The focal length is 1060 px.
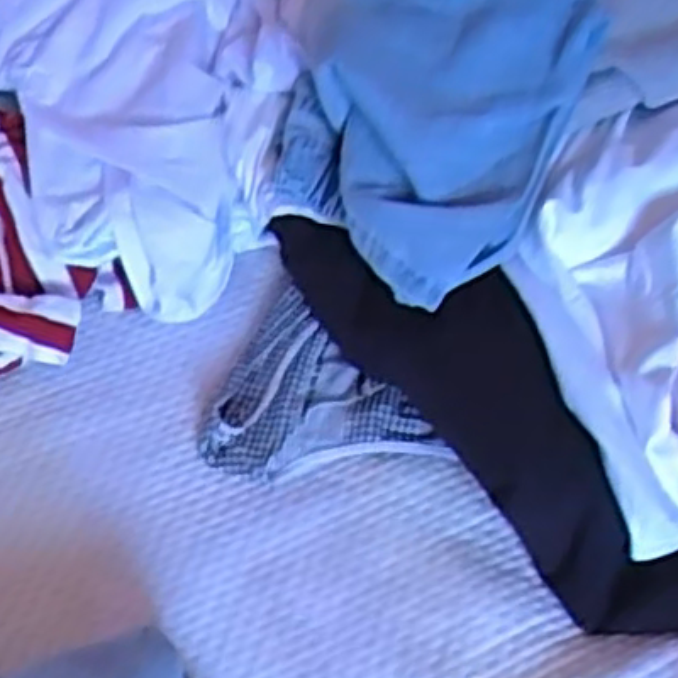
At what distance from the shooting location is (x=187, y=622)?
1.954 ft

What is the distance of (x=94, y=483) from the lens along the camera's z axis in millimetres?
655

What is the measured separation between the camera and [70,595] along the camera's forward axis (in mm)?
605

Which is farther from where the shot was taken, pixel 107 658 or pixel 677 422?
pixel 677 422

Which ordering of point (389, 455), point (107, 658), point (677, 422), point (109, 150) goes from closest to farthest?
point (107, 658) < point (677, 422) < point (389, 455) < point (109, 150)

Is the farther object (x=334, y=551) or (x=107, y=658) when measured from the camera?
(x=334, y=551)

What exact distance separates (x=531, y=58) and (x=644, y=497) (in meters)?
0.276

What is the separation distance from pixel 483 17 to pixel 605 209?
141mm

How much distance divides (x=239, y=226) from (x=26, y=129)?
16.6 centimetres

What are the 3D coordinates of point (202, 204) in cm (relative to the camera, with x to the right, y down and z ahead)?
(-9.0, -8.8, 71.4)

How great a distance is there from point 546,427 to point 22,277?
362mm

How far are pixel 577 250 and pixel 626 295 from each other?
4.4 cm

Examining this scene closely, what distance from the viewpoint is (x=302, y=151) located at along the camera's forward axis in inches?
28.70

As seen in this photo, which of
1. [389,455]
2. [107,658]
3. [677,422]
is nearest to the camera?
[107,658]

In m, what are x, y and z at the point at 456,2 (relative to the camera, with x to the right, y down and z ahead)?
(0.074, -0.208, 0.687)

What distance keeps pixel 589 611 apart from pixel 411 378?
0.622 ft

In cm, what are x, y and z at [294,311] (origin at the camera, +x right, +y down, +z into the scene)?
(-3.1, -1.8, 73.2)

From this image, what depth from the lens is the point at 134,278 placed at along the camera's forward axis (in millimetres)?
736

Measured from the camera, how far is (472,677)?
575 millimetres

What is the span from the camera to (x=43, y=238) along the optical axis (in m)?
0.718

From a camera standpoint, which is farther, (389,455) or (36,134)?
(36,134)

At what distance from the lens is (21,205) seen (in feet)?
2.413

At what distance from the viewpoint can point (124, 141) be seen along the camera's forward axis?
752mm
